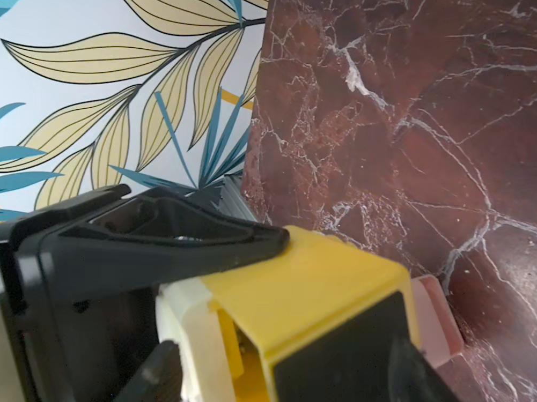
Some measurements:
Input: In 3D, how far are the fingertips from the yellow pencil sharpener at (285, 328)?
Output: 0.6 in.
